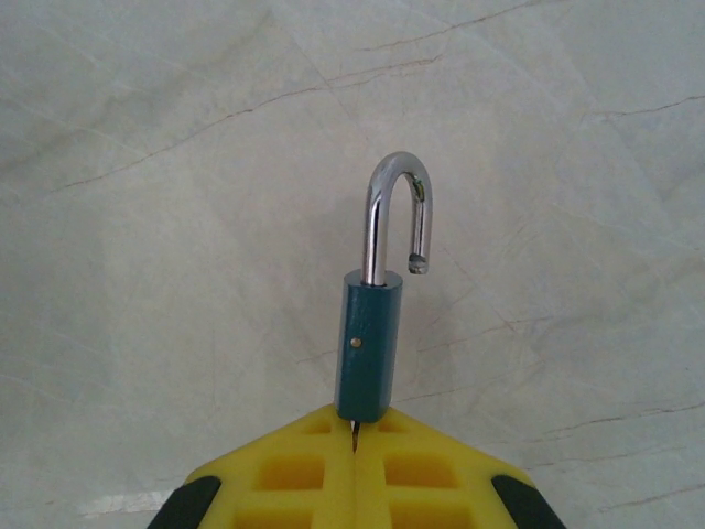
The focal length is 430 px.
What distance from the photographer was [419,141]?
119mm

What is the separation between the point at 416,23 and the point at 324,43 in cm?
2.6

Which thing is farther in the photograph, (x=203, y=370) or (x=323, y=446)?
(x=203, y=370)

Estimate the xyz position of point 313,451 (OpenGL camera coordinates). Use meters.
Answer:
(-0.006, -0.031, -0.072)

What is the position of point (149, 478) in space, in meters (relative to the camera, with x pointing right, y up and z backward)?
(-0.060, -0.064, -0.129)

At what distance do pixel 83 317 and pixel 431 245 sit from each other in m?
0.10

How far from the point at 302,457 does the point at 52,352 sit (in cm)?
9.7

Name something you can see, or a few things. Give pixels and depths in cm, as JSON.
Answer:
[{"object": "teal padlock", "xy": [369, 343], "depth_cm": 7.5}, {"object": "key", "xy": [355, 433], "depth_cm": 7.8}]

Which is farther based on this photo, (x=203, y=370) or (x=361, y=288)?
(x=203, y=370)

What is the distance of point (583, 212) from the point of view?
0.392 feet

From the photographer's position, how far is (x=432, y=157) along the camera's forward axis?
0.12 meters

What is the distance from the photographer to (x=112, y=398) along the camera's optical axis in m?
0.13

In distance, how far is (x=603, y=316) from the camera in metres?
0.12

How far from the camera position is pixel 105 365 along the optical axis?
0.13 metres

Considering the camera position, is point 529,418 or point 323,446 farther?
point 529,418

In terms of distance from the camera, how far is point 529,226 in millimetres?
120

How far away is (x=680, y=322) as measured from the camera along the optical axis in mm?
121
